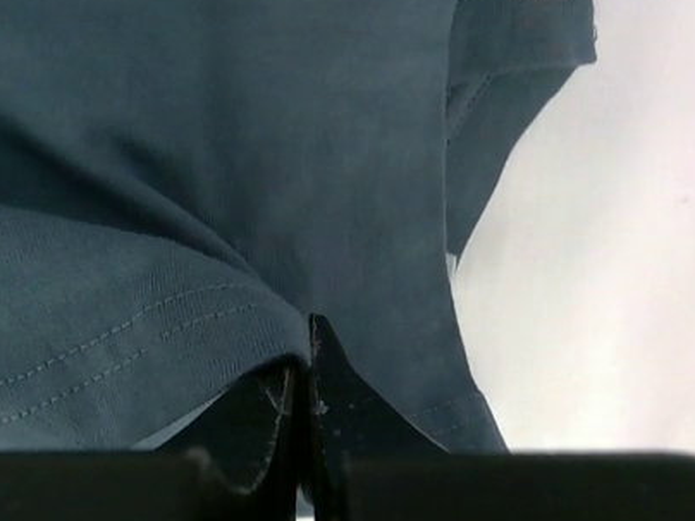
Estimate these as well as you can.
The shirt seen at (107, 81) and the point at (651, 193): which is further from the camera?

point at (651, 193)

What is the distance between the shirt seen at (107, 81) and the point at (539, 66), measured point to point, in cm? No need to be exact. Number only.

11

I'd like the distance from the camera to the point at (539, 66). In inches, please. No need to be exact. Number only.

7

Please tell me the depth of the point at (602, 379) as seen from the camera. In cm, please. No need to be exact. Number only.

28

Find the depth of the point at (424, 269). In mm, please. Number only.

212

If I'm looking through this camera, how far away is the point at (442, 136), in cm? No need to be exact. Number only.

19

